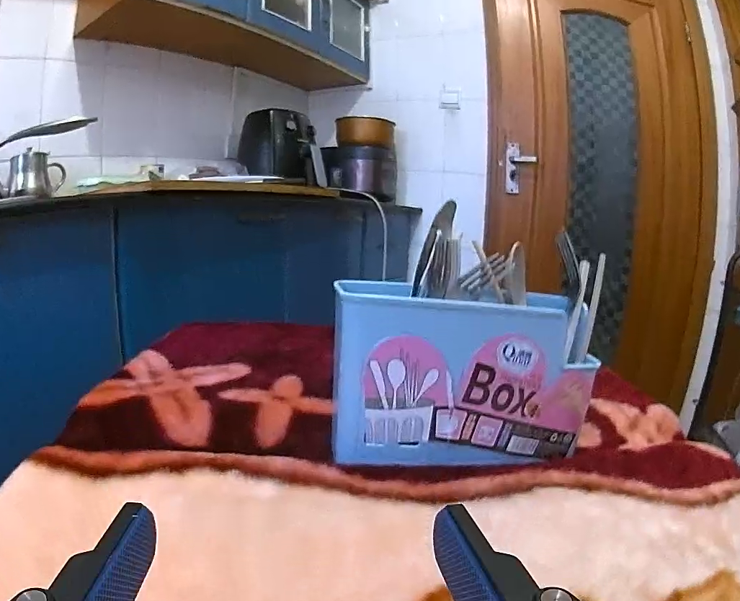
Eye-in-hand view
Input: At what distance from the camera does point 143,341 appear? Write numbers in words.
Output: seventy-three centimetres
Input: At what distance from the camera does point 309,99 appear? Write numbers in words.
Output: one hundred eighty-five centimetres
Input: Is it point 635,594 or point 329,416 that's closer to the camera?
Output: point 635,594
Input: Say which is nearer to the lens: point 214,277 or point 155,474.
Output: point 155,474
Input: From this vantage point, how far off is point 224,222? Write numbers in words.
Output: eighty-eight centimetres
